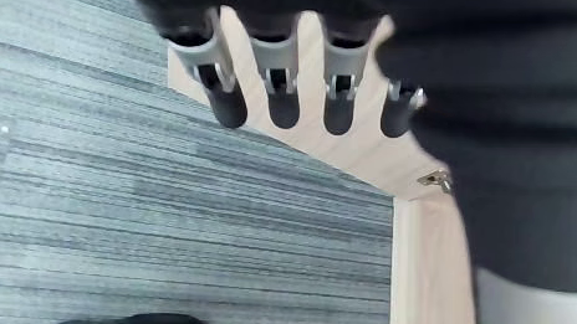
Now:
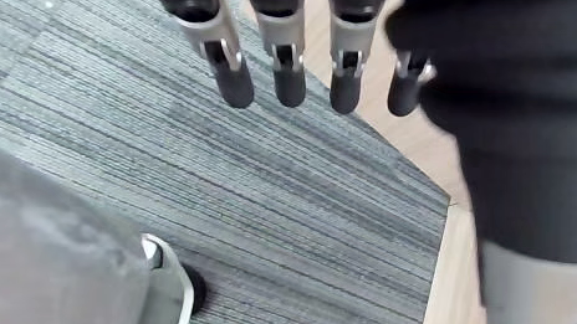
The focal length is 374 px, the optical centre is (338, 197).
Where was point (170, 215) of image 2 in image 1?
[160, 276]
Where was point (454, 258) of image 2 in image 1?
[406, 242]
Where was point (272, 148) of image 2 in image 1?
[229, 193]
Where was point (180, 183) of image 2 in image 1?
[160, 247]
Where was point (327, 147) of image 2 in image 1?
[277, 177]
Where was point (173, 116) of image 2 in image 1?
[138, 192]
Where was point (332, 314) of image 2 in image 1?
[313, 316]
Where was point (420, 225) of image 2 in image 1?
[372, 220]
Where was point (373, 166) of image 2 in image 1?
[321, 183]
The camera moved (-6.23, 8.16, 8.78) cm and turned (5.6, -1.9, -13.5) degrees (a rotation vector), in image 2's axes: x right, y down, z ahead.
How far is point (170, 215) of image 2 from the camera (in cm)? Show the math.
Match in image 1: (160, 276)
Lens distortion: small
Corrected for the turn = (160, 276) rotated by (-5.6, 1.9, 13.5) degrees = (154, 270)
Disparity in y = 270 − 215 = 55 px
Pixels from centre = 270 − 197 = 73 px
Depth = (focal length × move down − pixels from centre × move ahead) ÷ disparity = (374 × 8.16 − 73 × 8.78) ÷ 55 = (3051.84 − 640.94) ÷ 55 = 2410.9 ÷ 55 = 43.8 cm
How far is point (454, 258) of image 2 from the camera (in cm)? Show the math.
Match in image 1: (406, 242)
Lens distortion: small
Corrected for the turn = (406, 242) rotated by (-5.6, 1.9, 13.5) degrees = (403, 296)
Disparity in x = 403 − 454 = -51 px
Pixels from centre = 403 − 338 = 65 px
Depth = (focal length × move right − pixels from centre × move ahead) ÷ disparity = (374 × (-6.23) − 65 × 8.78) ÷ (-51) = (-2330.02 − 570.7) ÷ (-51) = -2900.72 ÷ (-51) = 56.9 cm
